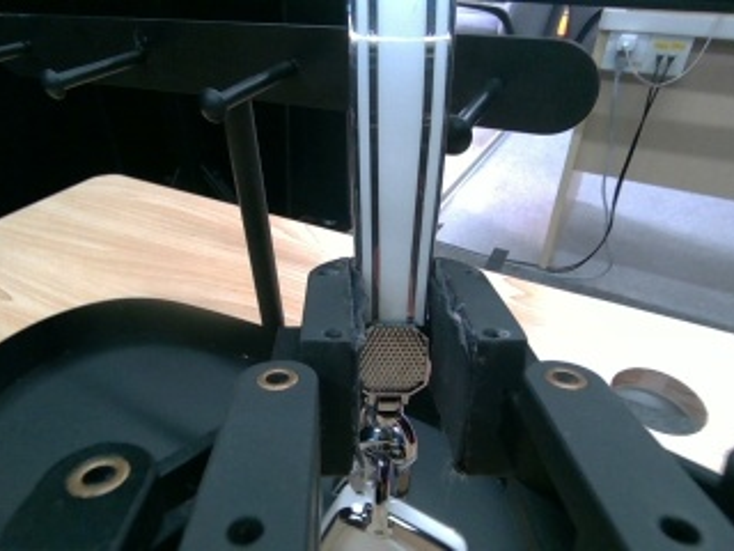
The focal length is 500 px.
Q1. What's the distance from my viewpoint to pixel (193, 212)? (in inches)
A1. approximately 18.2 inches

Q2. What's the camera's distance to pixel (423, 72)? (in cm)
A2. approximately 7.8 centimeters

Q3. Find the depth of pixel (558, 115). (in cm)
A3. approximately 13.8 centimeters

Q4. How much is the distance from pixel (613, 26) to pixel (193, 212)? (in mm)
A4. approximately 1114 millimeters

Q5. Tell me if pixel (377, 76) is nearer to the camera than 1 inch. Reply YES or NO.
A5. NO

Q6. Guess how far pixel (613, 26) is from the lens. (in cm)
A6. approximately 114.1 centimeters

